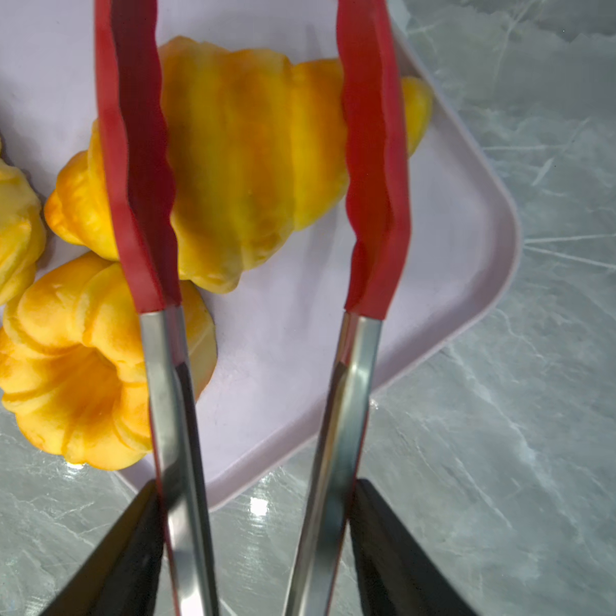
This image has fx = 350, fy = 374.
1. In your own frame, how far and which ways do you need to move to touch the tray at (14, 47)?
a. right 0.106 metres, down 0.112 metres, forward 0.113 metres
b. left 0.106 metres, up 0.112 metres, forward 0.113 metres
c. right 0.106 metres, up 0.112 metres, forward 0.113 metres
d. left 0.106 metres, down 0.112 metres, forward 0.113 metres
b.
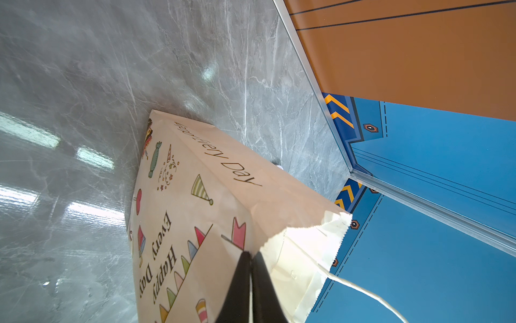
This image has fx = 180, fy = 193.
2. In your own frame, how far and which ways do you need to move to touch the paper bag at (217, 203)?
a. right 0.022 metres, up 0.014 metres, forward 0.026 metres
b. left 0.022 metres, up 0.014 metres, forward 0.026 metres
b.
